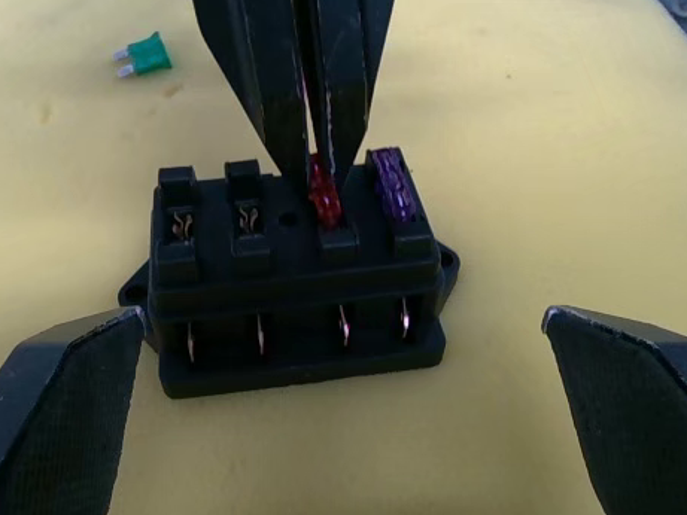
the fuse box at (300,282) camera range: 12 cm.
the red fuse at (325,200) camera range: 12 cm.
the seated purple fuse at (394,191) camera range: 12 cm.
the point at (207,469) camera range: 12 cm.
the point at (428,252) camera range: 12 cm.
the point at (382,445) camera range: 12 cm.
